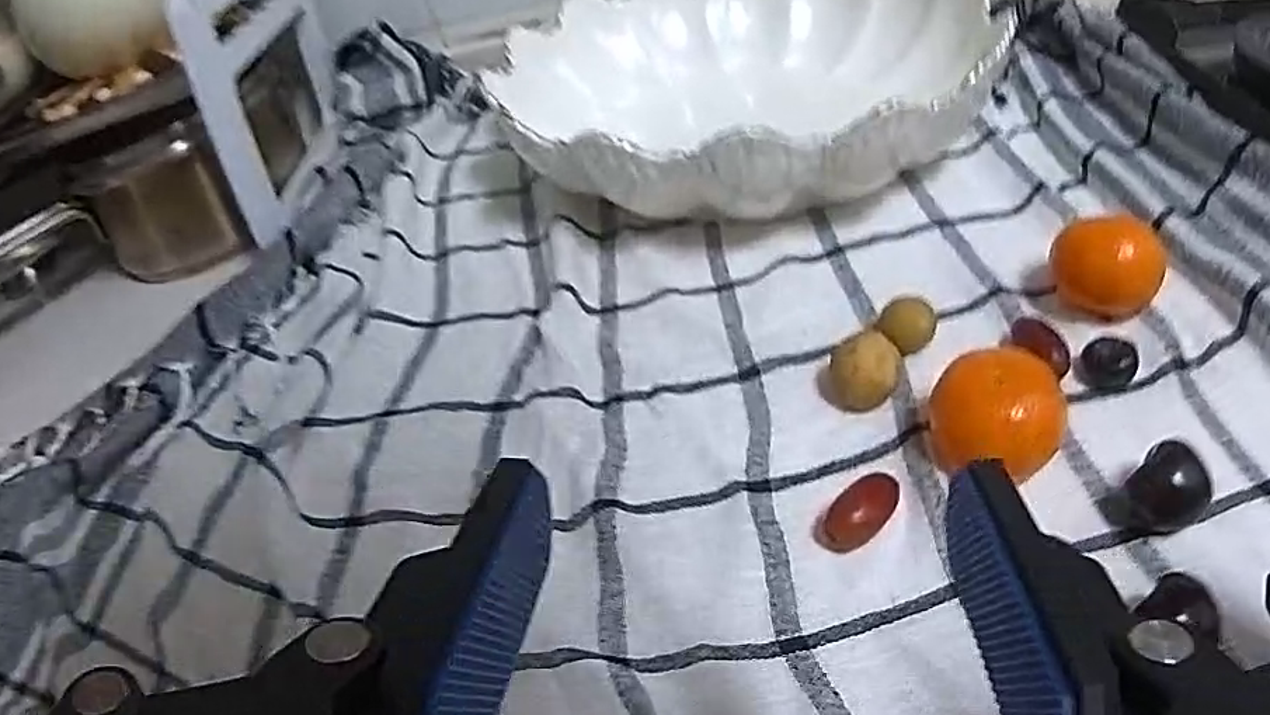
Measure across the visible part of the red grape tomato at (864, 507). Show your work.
Physical size ~ 3.1 cm
Edges: (824, 548), (895, 477)
Size in pixels = sqrt((895 - 824)**2 + (548 - 477)**2) = 100 px
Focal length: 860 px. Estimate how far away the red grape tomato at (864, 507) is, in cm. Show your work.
Distance = focal length * physical size / size in pixels = 860 * 3.1 / 100 = 26.7 cm
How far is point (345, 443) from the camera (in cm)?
31.3
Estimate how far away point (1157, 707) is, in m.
0.066
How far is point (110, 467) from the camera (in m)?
0.304
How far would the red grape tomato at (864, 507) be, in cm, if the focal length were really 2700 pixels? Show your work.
Distance = focal length * physical size / size in pixels = 2700 * 3.1 / 100 = 83.7 cm
